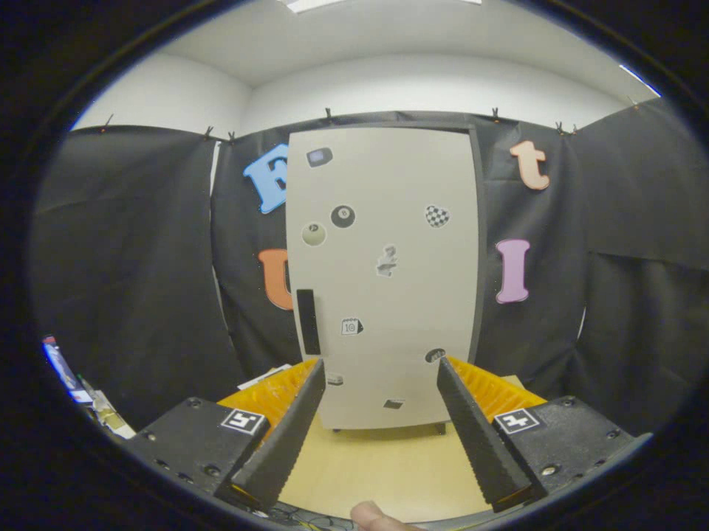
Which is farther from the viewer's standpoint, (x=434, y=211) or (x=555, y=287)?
(x=555, y=287)

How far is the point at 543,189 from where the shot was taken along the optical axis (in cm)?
78.2

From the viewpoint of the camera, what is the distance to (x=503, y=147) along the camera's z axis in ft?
2.66

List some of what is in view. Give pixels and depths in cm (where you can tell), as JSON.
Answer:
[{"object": "shoe cabinet", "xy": [385, 287], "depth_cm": 40.5}, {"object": "flat pale sheet", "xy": [264, 377]}, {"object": "dark vertical handle", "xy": [308, 321]}, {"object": "white wall", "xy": [414, 88]}, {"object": "pale wooden floor", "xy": [381, 468]}]

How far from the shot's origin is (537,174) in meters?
0.78

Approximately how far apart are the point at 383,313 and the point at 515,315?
0.84 m

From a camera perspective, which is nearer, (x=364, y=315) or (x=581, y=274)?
(x=364, y=315)

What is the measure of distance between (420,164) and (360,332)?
354 mm

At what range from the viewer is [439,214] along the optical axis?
38.3cm

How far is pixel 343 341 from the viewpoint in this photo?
0.42m

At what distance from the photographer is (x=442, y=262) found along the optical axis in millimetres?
395

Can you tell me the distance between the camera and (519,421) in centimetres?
5.9

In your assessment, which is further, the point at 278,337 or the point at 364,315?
the point at 278,337

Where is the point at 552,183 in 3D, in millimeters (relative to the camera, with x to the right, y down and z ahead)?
(878, -448, 757)

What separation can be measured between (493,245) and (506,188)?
30.0 centimetres

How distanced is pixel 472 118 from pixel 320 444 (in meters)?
1.59

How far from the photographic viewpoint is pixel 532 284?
33.74 inches

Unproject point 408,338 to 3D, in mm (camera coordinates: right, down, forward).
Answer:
(96, 154, 416)
